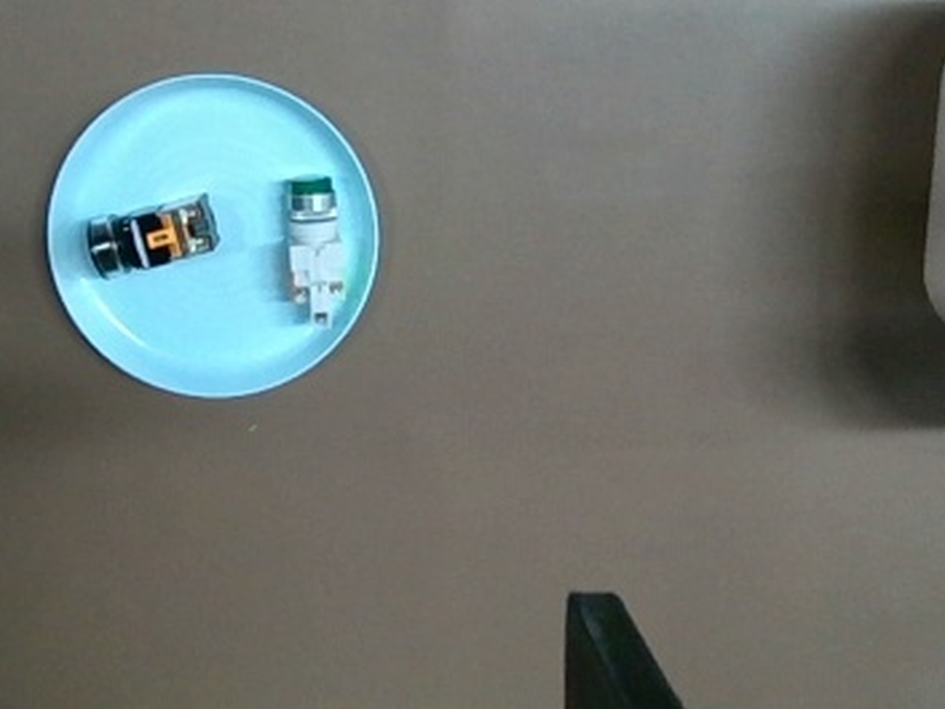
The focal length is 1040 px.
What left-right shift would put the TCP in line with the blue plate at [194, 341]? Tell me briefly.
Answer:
Should be 7 cm left.
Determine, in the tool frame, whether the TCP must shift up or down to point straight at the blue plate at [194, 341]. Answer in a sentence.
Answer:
It's down in the gripper's frame.
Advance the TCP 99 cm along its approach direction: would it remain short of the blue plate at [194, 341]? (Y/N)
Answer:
N
